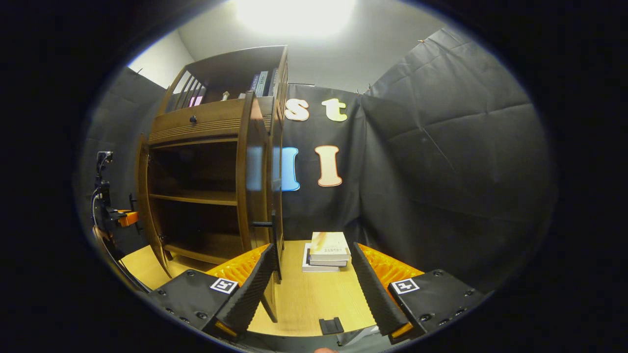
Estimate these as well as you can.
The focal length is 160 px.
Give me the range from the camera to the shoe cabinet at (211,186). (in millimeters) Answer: Approximately 706 millimeters.
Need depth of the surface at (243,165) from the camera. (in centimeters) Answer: The depth is 17.0 centimeters.
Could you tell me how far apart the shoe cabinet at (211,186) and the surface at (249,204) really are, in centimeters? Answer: That's roughly 69.3 centimeters.
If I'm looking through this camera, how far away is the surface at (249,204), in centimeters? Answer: 19.3 centimeters.
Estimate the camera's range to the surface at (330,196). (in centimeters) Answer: Roughly 113.5 centimeters.
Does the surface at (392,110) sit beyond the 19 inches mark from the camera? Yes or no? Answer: Yes.
